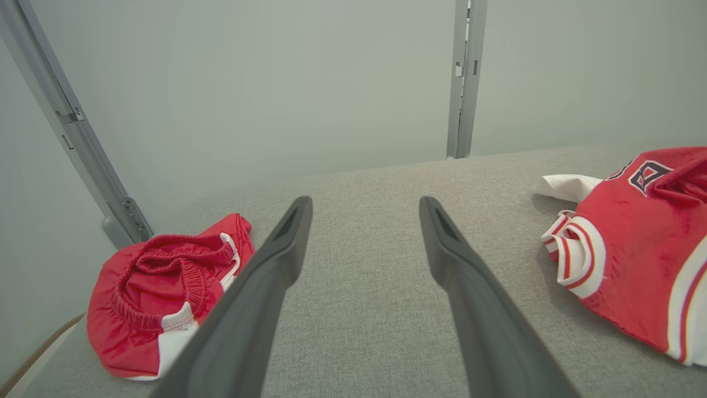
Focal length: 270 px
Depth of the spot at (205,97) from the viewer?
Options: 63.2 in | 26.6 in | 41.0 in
26.6 in
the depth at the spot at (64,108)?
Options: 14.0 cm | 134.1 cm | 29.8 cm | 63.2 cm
63.2 cm
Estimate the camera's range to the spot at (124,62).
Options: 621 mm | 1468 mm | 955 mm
621 mm
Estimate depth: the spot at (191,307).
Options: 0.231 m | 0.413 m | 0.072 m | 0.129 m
0.231 m
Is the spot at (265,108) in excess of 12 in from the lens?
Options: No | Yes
Yes
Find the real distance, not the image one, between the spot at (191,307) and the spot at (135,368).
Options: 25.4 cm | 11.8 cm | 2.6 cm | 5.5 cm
5.5 cm
